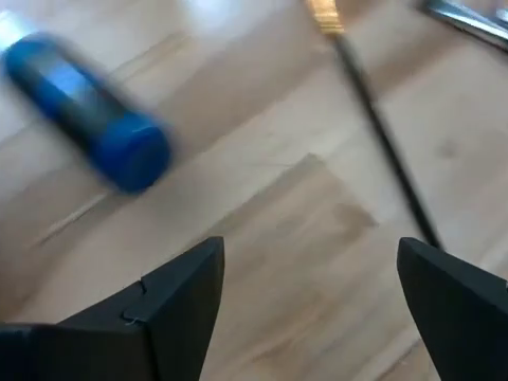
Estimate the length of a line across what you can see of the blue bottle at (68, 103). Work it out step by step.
Physical size ≈ 3.0 cm
Edges: (51, 122), (97, 72)
Size in pixels = √((97 − 51)² + (122 − 72)²) = 68 px
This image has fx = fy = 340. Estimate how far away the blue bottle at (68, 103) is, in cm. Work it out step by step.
Distance = focal length × physical size / size in pixels = 340 × 3.0 / 68 = 15.0 cm
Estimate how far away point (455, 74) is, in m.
0.17
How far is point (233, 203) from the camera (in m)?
0.15
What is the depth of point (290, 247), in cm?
14.8
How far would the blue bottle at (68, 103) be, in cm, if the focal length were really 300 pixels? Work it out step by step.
Distance = focal length × physical size / size in pixels = 300 × 3.0 / 68 = 13.2 cm
